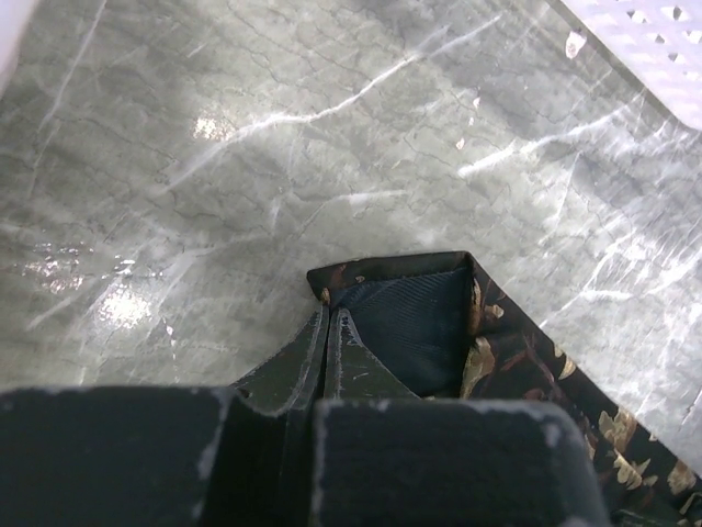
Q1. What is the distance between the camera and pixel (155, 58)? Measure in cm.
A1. about 12.3 cm

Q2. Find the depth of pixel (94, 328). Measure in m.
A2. about 0.133 m

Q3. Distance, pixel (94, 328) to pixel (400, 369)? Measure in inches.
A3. about 4.2 in

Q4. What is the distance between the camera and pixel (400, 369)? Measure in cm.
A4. about 16.4 cm

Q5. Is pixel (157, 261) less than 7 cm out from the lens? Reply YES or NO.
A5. NO

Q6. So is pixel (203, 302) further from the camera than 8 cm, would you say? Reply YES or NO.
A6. YES

